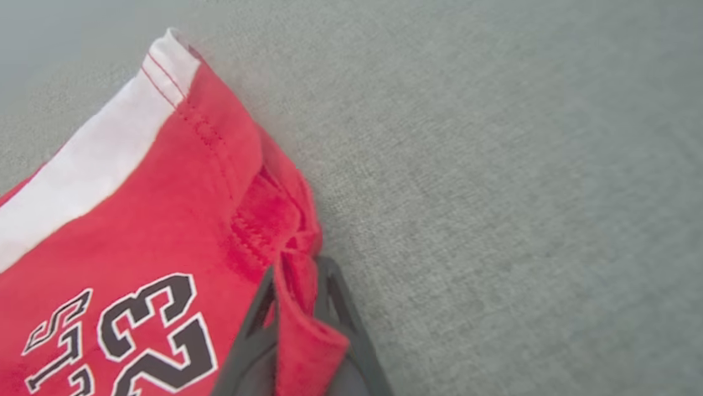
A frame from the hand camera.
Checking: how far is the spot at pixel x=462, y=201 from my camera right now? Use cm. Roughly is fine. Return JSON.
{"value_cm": 11}

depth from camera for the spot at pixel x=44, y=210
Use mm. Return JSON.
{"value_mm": 139}

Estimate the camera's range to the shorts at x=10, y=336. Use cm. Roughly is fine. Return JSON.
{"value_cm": 11}

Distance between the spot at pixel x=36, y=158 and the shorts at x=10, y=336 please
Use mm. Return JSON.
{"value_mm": 115}

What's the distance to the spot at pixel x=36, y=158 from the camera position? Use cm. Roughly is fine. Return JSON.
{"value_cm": 19}

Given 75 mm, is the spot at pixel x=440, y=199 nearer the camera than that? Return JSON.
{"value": false}

